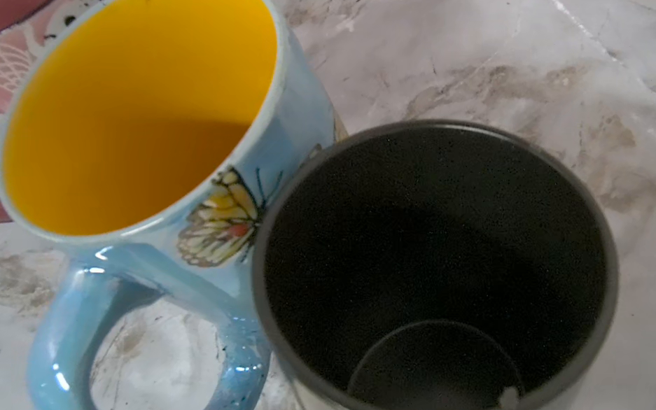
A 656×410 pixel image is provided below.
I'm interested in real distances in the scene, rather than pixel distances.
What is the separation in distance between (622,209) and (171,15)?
186 millimetres

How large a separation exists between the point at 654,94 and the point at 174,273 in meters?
0.218

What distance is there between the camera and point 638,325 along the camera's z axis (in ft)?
0.539

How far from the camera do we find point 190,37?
0.172m

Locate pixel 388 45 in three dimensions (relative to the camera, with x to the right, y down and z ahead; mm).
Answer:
(38, -86, 280)

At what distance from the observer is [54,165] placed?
159 millimetres

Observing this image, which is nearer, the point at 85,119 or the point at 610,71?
the point at 85,119

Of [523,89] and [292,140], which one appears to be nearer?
[292,140]

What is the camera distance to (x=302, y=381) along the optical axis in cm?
8.9

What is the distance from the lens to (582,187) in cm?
10.5

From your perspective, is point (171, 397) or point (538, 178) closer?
point (538, 178)

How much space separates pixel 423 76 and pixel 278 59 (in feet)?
0.494

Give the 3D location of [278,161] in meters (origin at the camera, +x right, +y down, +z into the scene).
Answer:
(-0.011, -0.010, 0.128)

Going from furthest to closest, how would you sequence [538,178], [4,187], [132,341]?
[132,341] → [4,187] → [538,178]

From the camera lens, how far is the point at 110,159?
6.88 inches

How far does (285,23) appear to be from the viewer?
13.6cm

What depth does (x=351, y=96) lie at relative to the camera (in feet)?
0.894

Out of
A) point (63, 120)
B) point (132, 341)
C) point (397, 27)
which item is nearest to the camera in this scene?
point (63, 120)

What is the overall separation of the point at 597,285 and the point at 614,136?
14.1 cm

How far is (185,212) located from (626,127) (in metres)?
0.195

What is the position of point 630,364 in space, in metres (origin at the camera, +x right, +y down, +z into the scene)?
(0.117, 0.058, 0.159)

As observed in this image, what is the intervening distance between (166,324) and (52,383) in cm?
12.2

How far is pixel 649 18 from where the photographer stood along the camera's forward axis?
0.733 feet
